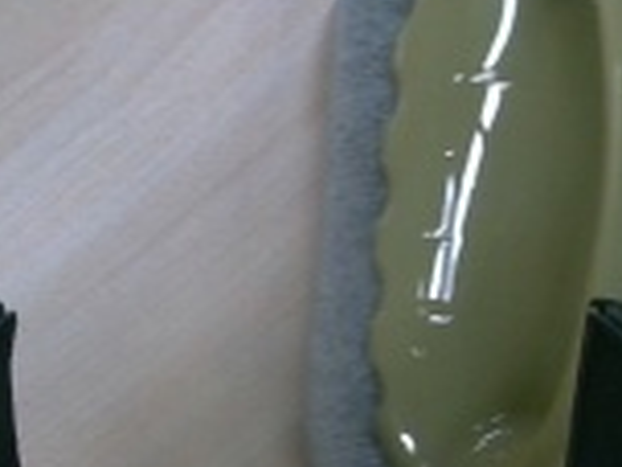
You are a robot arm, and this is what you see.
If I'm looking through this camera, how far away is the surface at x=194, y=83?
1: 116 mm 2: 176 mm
2
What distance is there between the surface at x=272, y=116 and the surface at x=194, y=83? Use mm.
17 mm
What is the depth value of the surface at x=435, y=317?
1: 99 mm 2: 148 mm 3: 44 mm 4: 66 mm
2
